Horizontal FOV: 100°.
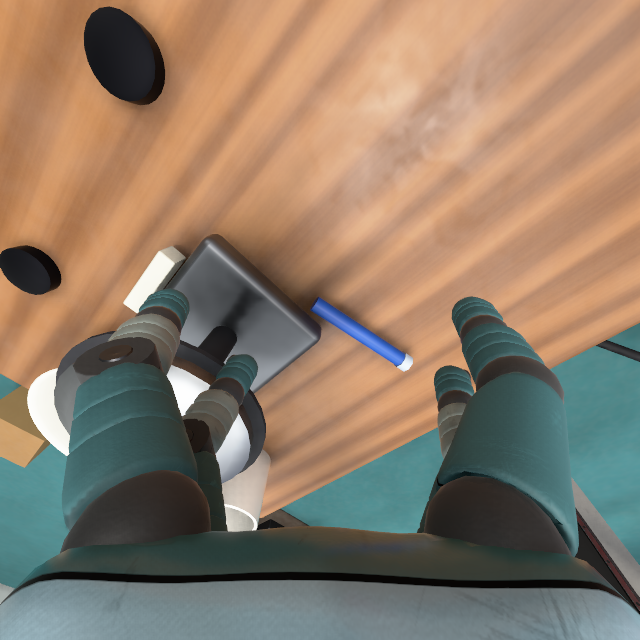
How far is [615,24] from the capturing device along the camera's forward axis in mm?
168

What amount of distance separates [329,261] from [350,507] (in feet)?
7.144

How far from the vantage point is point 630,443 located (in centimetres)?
144.1

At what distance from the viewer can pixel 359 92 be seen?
0.631 feet

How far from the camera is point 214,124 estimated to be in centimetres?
20.7

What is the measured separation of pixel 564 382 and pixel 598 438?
19.39 inches

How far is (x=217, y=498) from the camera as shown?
0.078m

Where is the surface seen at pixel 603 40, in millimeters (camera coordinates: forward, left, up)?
(172, -181, 179)

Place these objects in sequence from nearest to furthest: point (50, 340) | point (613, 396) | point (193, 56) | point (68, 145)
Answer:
point (193, 56)
point (68, 145)
point (50, 340)
point (613, 396)

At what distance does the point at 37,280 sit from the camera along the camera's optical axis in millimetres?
265

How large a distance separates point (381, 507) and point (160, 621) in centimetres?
230.9

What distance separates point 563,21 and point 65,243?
426 millimetres

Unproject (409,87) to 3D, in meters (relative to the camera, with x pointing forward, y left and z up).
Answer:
(0.189, -0.063, 0.164)

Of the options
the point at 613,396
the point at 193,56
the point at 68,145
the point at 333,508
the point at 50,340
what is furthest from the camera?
the point at 333,508

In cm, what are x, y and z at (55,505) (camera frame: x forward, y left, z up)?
(219.1, 215.9, -151.4)

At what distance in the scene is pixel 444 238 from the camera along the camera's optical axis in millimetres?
235

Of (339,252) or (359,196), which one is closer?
(359,196)

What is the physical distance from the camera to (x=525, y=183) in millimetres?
212

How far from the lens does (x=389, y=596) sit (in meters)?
0.026

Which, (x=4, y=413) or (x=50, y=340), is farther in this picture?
(x=4, y=413)

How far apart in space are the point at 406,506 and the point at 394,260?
216.8 centimetres

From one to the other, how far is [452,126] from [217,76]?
17.5 cm

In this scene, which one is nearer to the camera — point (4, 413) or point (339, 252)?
point (339, 252)
